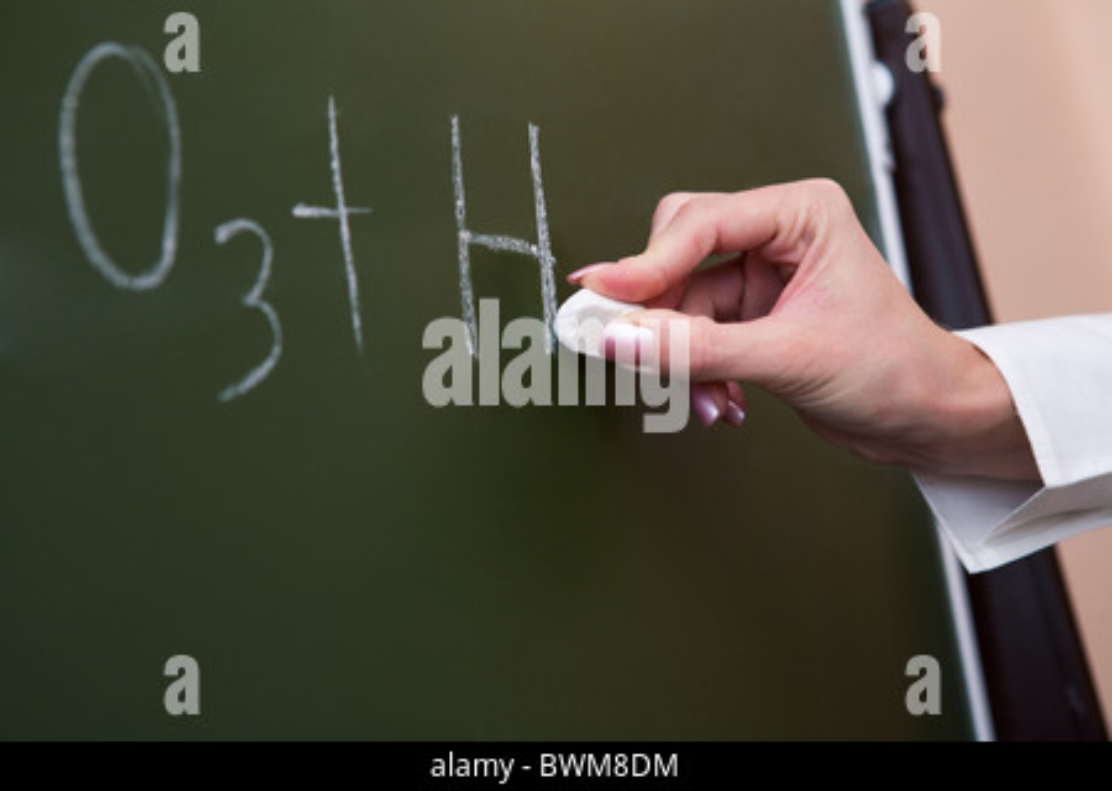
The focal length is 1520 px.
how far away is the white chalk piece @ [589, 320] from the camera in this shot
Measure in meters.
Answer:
0.458 meters.
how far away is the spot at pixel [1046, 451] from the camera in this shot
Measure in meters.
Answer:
0.504 meters.
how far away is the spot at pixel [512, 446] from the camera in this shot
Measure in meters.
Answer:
0.478 meters.
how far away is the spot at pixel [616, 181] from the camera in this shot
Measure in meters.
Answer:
0.539 meters.
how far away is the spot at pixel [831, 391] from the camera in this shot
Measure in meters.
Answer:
0.474 meters.
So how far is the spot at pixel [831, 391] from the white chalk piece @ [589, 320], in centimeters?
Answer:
8.0 centimeters.
